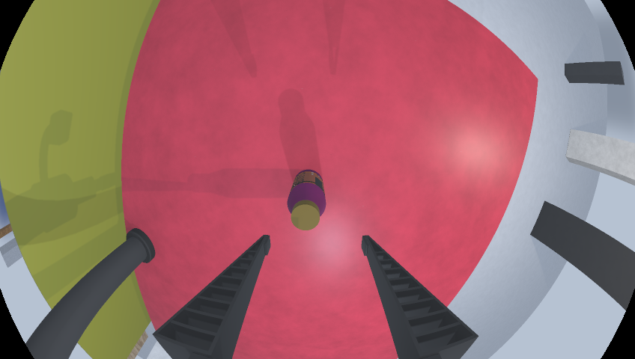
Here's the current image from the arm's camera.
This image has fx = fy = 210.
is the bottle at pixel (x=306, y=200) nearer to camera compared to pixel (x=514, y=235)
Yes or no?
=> Yes
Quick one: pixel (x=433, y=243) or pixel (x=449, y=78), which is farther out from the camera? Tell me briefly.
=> The farther one is pixel (x=433, y=243).
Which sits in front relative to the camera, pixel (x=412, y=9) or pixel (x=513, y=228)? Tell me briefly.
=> Pretty sure it's pixel (x=412, y=9).
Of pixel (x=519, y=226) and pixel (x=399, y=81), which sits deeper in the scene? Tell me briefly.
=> Pixel (x=519, y=226) is further.
